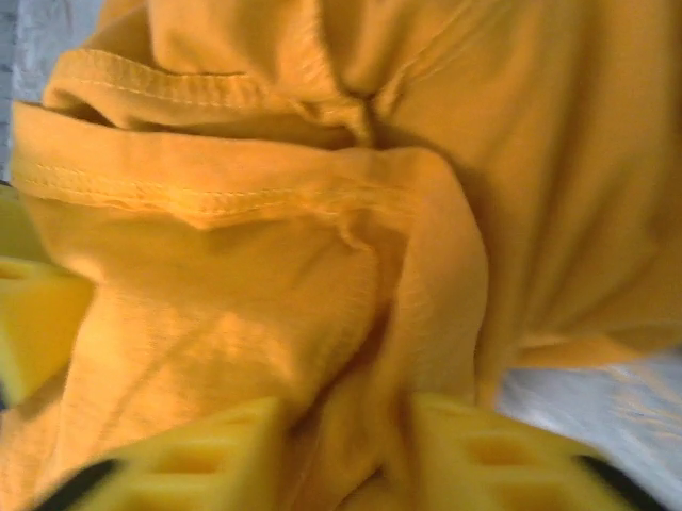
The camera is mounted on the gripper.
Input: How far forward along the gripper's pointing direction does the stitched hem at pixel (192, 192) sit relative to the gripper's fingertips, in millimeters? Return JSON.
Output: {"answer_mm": 23}
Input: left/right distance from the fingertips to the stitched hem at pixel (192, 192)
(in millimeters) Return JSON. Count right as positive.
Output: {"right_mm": -35}
